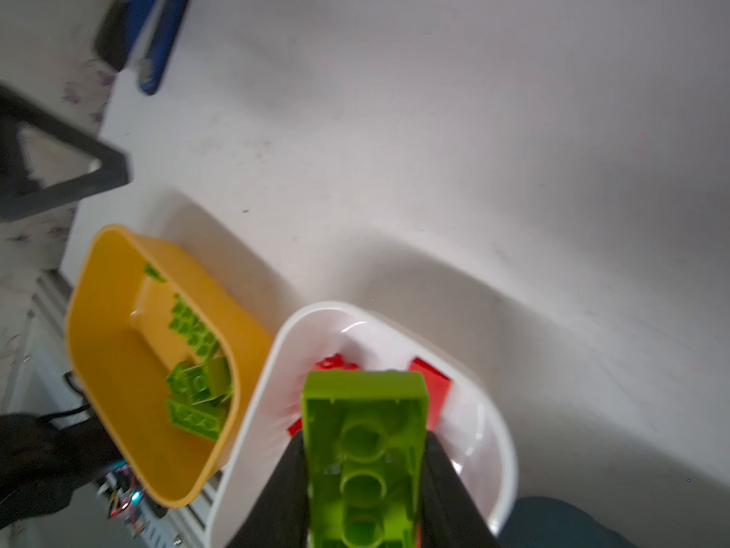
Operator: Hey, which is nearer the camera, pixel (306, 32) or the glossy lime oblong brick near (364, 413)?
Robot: the glossy lime oblong brick near (364, 413)
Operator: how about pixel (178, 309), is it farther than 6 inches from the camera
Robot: yes
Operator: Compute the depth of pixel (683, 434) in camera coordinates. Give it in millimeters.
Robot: 180 millimeters
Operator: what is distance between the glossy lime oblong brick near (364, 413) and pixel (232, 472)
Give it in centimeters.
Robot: 21.7 centimeters
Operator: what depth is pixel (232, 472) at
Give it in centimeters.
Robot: 23.7 centimeters
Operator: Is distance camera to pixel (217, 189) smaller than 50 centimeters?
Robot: yes
